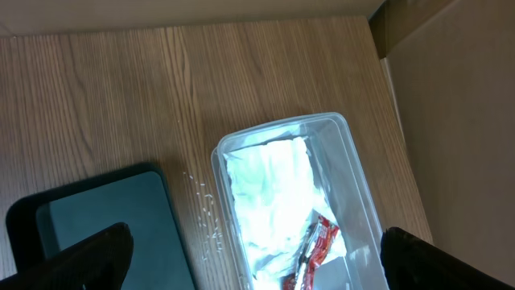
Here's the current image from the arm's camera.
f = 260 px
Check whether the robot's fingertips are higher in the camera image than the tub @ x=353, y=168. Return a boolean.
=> False.
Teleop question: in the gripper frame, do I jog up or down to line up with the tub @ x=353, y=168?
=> It's down in the gripper's frame.
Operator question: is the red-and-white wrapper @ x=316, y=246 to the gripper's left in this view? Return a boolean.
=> false
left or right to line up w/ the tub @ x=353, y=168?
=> Looks like right.
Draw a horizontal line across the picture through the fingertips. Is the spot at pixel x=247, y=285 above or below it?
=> In the picture, the spot at pixel x=247, y=285 is below the fingertips.
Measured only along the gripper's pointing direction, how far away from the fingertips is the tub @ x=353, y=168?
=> Around 24.4 cm forward.
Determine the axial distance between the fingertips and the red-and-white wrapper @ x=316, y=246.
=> The red-and-white wrapper @ x=316, y=246: 21.9 cm.
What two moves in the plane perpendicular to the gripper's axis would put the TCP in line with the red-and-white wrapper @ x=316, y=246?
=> Move 8.8 cm right and 24.1 cm down.
